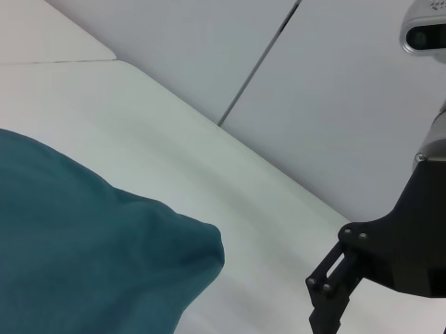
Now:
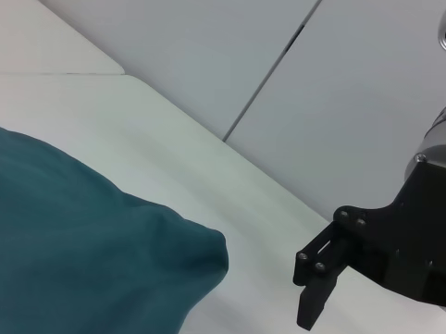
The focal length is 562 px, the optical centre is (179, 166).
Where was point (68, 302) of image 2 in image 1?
[57, 310]
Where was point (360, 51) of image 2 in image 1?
[356, 29]
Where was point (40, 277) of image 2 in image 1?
[27, 286]
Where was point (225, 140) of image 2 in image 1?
[220, 124]
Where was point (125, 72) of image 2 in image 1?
[116, 57]
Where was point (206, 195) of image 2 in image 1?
[202, 183]
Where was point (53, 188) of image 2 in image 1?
[41, 188]
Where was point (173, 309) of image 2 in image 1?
[167, 310]
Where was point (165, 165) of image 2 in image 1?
[159, 154]
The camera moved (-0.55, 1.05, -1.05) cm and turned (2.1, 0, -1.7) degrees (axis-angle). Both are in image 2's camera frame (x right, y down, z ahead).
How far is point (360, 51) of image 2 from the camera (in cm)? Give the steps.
In image 1: (356, 29)
Lens distortion: small
Without the rotation = (356, 29) rotated by (-2.1, 0, 1.7) degrees = (358, 56)
Parallax in y = 56 - 51 = 5 px, too small to triangulate
Depth by eye ≈ 76.6 cm
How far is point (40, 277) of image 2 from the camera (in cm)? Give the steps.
In image 1: (27, 286)
Lens distortion: small
Without the rotation = (27, 286) rotated by (-2.1, 0, 1.7) degrees = (22, 303)
Parallax in y = 303 - 277 = 26 px
Pixels from centre = 303 - 166 = 137 px
Depth = (focal length * move down - pixels from centre * move ahead) / parallax = (562 * 1.05 - 137 * (-1.05)) / 26 = (590.1 - (-143.85)) / 26 = 733.95 / 26 = 28.2 cm
